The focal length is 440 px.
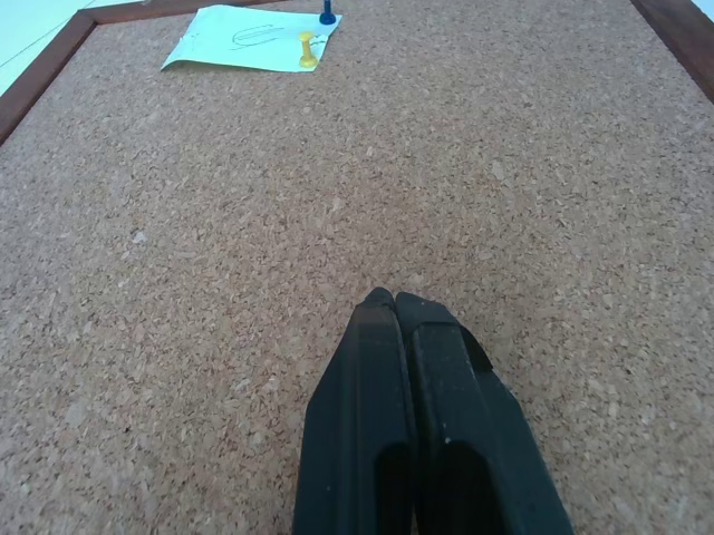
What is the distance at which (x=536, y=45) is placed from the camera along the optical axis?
6.64 inches

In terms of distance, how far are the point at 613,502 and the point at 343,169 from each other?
0.108m

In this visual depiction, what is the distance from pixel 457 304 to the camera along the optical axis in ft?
0.348

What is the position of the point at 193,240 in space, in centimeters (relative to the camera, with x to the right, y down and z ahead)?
(-4.8, -0.9, 12.9)

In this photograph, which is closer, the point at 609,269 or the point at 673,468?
the point at 673,468

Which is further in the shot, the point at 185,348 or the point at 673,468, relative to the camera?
the point at 185,348

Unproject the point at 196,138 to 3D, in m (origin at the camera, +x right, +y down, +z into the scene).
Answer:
(-0.058, -0.049, 0.159)

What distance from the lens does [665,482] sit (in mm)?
80

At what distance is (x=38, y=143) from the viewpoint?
0.563 feet

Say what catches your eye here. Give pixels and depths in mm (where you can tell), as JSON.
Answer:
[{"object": "dark blue pushpin", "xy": [328, 15]}, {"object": "yellow pushpin", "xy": [307, 49], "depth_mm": 184}]

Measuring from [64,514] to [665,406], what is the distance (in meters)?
0.122

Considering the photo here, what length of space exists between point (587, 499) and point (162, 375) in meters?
0.093

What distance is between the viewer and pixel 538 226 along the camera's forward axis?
4.60 inches

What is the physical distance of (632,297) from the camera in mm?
102

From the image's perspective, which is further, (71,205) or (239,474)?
(71,205)

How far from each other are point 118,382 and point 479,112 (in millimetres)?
134

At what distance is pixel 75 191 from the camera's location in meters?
0.150

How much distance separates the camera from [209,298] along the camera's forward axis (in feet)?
0.380
